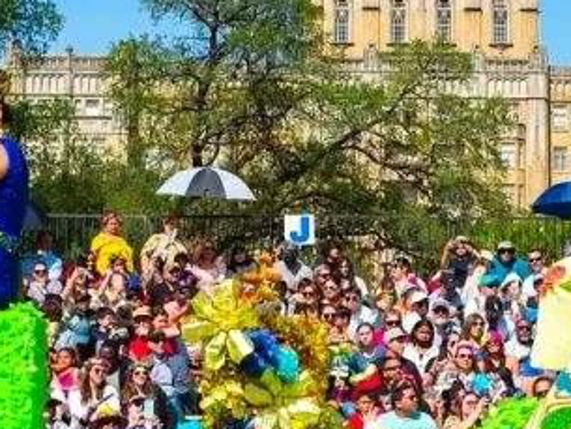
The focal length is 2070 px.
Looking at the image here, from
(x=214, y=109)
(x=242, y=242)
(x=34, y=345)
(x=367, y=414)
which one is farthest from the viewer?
(x=214, y=109)

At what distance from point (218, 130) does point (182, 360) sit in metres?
26.2

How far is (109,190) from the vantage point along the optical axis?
43769 mm

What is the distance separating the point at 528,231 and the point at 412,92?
19.9 metres

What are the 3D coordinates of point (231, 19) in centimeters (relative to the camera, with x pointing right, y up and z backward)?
(-118, 423, -4530)

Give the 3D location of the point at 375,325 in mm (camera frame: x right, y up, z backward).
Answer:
(874, -1074, -20114)

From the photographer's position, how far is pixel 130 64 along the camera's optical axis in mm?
42915

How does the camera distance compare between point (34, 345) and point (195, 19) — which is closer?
point (34, 345)

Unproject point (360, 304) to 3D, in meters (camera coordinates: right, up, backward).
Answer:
(0.76, -0.91, -21.03)

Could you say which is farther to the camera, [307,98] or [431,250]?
[307,98]

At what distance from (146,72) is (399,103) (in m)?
5.57

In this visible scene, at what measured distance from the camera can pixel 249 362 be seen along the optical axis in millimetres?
10290

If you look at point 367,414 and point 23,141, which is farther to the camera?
point 23,141

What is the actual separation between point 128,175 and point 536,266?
846 inches

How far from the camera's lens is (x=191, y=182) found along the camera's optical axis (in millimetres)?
25582

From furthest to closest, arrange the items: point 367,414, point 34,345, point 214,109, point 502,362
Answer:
point 214,109, point 502,362, point 367,414, point 34,345

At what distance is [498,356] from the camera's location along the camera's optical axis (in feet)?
58.6

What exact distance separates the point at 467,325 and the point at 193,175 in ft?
24.2

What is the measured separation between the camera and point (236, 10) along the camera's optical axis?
45428mm

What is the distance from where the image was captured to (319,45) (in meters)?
45.9

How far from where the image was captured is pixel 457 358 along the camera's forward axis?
1718 centimetres

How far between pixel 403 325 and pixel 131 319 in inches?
107

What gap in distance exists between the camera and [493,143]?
46.4m
